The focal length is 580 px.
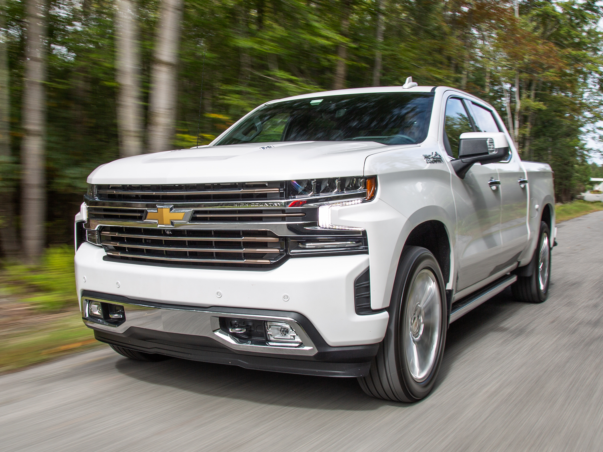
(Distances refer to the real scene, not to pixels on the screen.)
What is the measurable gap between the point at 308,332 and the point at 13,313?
3.43 metres

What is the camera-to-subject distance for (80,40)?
8224 millimetres

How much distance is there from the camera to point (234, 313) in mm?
2710

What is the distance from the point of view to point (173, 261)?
295 centimetres

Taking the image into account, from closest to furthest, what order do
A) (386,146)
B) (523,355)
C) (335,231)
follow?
1. (335,231)
2. (386,146)
3. (523,355)

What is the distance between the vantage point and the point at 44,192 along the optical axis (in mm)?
6907

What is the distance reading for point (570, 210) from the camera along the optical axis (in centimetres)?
2545

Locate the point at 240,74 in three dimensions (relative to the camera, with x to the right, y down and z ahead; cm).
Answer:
(-95, -235, 901)

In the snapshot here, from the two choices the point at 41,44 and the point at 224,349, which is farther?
the point at 41,44

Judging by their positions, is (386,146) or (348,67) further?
(348,67)

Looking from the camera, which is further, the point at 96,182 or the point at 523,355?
the point at 523,355

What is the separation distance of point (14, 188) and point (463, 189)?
18.5 feet

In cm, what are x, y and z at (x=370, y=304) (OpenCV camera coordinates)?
(32, 37, 273)

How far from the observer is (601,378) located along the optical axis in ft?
11.6

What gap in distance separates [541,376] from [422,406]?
95 centimetres

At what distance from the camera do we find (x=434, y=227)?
3.58 metres

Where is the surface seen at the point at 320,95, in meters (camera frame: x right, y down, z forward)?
(0.15, -1.03, 4.59)

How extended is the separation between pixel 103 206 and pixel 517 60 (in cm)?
1611

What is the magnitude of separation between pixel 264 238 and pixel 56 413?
143 centimetres

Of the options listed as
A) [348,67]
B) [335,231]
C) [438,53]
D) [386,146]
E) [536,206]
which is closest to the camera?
[335,231]

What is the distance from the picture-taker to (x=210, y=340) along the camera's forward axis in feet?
9.28

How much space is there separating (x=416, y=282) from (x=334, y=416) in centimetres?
84

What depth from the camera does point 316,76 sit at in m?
10.1
